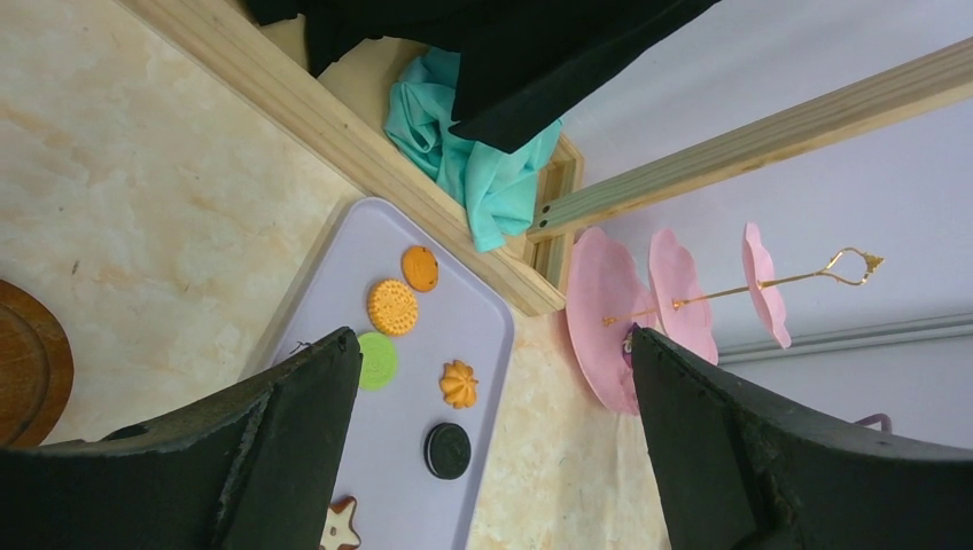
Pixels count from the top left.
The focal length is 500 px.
Could the fingertips reach the green round seen at (380,358) by traveling at most 10cm in a straight line? Nope.
If a person carried the brown coaster seen at (34,350) to the black round seen at (448,440), would they be moving it farther from the camera or closer to the camera? Farther.
The brown coaster seen at (34,350) doesn't move. Which direction in the frame, up or down, does the black round seen at (448,440) have to travel to reach it? Up.
In the photo, does the brown coaster seen at (34,350) lie right or left of the green round seen at (380,358)? Left.
Taking the black round seen at (448,440) as the fixed target, in which direction, right or left, must the brown coaster seen at (34,350) travel within the frame? Right.
